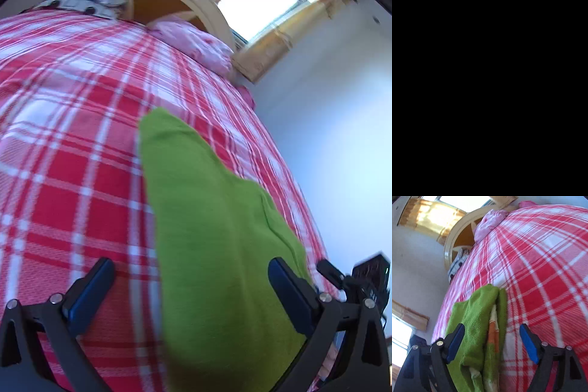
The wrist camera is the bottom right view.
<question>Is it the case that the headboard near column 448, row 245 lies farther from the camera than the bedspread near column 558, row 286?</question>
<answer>Yes</answer>
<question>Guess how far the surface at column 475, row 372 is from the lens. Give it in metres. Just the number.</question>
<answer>0.091</answer>
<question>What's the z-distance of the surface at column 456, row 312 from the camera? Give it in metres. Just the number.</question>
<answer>0.270</answer>
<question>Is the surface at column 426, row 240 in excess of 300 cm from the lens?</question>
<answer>No</answer>
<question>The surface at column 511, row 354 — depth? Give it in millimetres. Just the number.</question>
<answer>109</answer>
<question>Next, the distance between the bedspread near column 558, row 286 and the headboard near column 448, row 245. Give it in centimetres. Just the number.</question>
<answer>181.7</answer>
